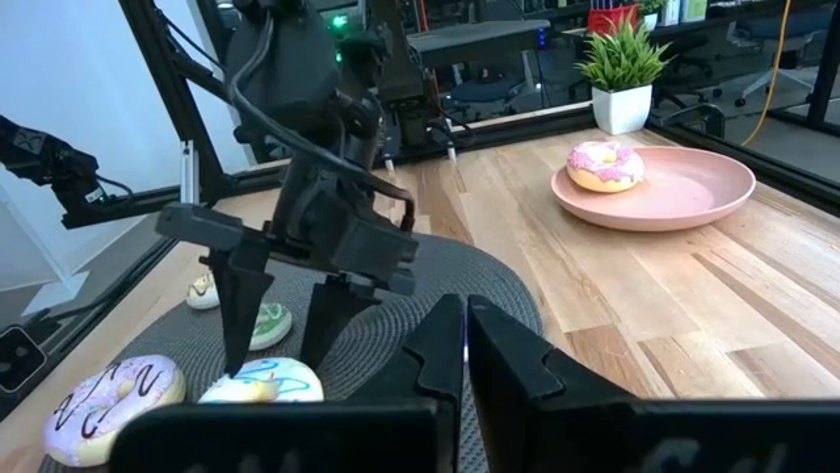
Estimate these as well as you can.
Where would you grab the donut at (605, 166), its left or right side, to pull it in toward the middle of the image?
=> left
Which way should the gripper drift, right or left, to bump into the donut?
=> right
